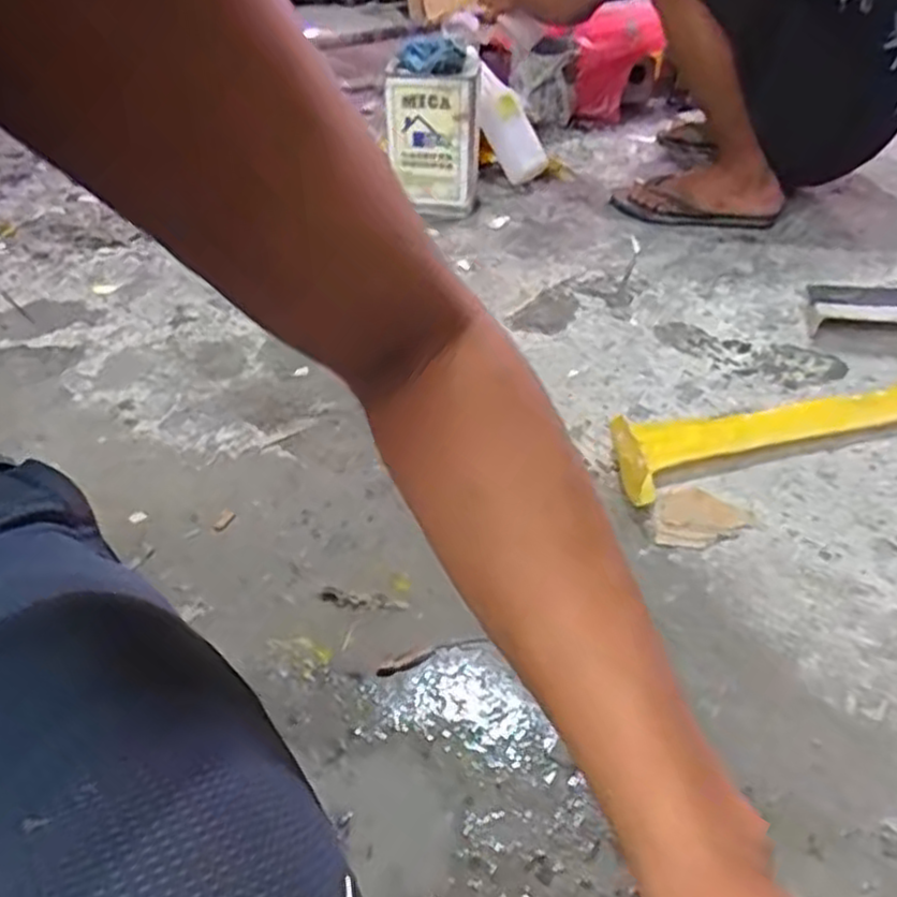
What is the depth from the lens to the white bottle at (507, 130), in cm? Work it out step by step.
Opposite edges: (480, 60), (538, 176)
True span across the view ≈ 24.9 cm
Apparent span = √((538 - 480)² + (176 - 60)²) = 130 px
Focal length ≈ 760 px
Distance from the camera = focal length × true span / apparent span = 760 × 24.9 / 130 = 145.6 cm
